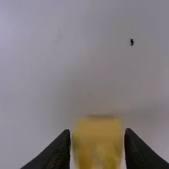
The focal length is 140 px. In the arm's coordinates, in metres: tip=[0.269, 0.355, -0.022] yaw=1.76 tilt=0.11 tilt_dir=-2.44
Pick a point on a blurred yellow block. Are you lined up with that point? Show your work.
Blurred yellow block: pixel (97, 144)
Going straight down, the gripper lands at: (98, 136)
Offset right in the picture ≈ 0.001 m
Offset up in the picture ≈ 0.006 m, ignoring height (the point only appears below the landing spot because of the viewpoint)
Picture right, in the arm's axes = (cos(yaw), sin(yaw)) = (cos(1.76), sin(1.76)) = (-0.188, 0.982)
Picture up, in the arm's axes = (-sin(yaw), cos(yaw)) = (-0.982, -0.188)
Move = offset right × picture right + offset up × picture up = 0.001 × (-0.188, 0.982) + 0.006 × (-0.982, -0.188) = (-0.006, 0.000) m
New position = tip + move = (0.269, 0.355) + (-0.006, 0.000) = (0.263, 0.355) m
Length of the move = √((-0.006)² + 0.000²) = 0.006 m
Lined up (within 0.02 m)? 0.006 < 0.02, so yes
